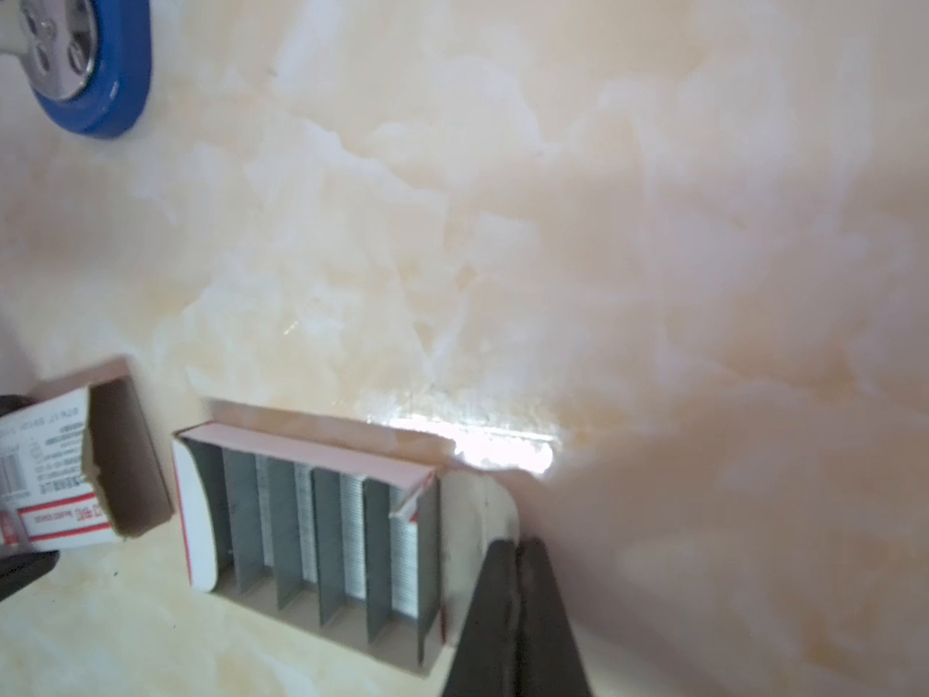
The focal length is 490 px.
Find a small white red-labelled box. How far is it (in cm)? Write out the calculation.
Location: (62, 476)
Endpoints: (38, 401), (86, 545)
Apparent size = √((86 − 38)² + (545 − 401)²) = 152 px
Actual size ≈ 4.0 cm
Depth = focal length × actual size / apparent size = 490 × 4.0 / 152 = 12.9 cm
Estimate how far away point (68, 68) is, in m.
0.113
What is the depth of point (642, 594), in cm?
9.0
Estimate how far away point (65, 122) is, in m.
0.120
